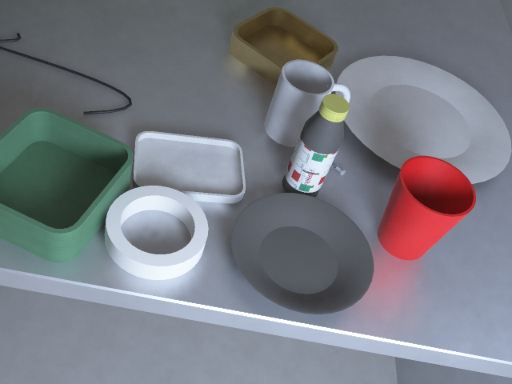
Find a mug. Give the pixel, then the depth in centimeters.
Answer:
(297,102), 75.3 centimeters

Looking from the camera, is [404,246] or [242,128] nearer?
[404,246]

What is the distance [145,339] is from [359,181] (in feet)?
3.236

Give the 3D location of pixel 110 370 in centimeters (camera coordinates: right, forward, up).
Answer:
(-35.0, 152.9, -43.1)

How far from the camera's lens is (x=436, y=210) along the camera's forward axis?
731mm

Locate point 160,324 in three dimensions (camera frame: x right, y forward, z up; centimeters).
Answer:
(-24.8, 164.2, -34.3)

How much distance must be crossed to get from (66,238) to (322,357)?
1221 mm

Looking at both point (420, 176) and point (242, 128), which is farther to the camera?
point (242, 128)

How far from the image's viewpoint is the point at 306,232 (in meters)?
0.712

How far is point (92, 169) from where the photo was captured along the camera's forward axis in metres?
0.701

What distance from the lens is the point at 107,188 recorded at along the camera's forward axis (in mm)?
630

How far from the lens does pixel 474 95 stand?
959 mm

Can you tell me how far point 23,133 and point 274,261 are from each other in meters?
0.301

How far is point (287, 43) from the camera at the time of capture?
0.951 meters

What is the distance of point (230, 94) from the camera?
84.7 cm

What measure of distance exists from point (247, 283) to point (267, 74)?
34.4 centimetres

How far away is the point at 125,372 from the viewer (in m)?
1.535
